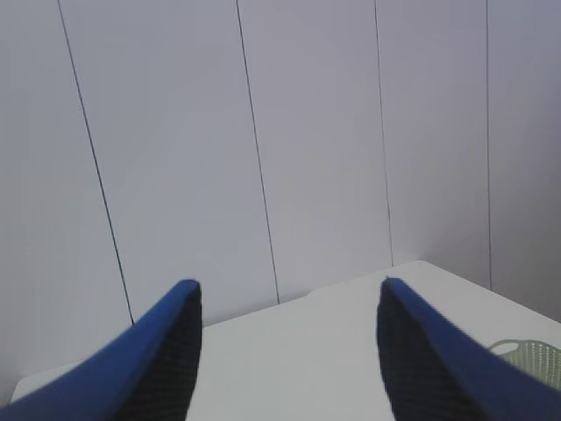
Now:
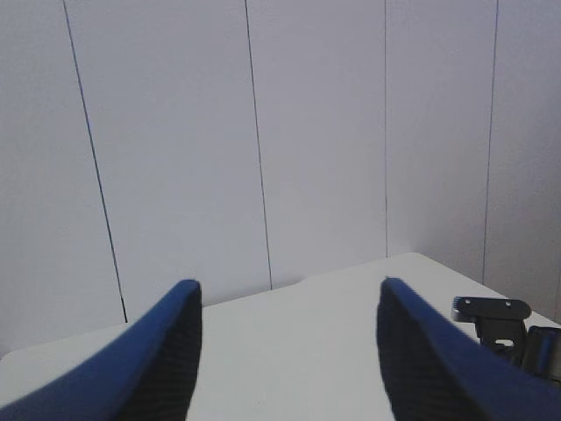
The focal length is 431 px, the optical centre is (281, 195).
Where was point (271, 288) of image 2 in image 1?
[278, 302]
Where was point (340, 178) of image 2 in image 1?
[341, 190]
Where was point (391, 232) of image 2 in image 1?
[395, 241]
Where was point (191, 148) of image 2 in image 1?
[193, 168]
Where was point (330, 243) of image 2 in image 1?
[335, 254]
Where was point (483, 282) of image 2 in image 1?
[492, 288]
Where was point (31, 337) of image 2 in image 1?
[43, 361]
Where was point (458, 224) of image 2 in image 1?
[461, 230]
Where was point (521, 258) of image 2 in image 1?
[528, 260]
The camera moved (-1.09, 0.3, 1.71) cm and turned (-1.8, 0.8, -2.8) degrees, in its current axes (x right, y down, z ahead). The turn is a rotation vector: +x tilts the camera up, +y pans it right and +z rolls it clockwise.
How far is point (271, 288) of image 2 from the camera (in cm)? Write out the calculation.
Match in image 1: (278, 302)
Lens distortion: small
Corrected for the turn = (278, 302) rotated by (1.8, -0.8, 2.8) degrees = (267, 287)
Parallax in x = 267 − 271 = -4 px, too small to triangulate
Estimated depth ≈ 124.9 cm
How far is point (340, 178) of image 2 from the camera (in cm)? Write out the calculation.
Match in image 1: (341, 190)
Lens distortion: small
Corrected for the turn = (341, 190) rotated by (1.8, -0.8, 2.8) degrees = (335, 179)
Parallax in x = 335 − 340 = -5 px, too small to triangulate
Estimated depth ≈ 124.1 cm
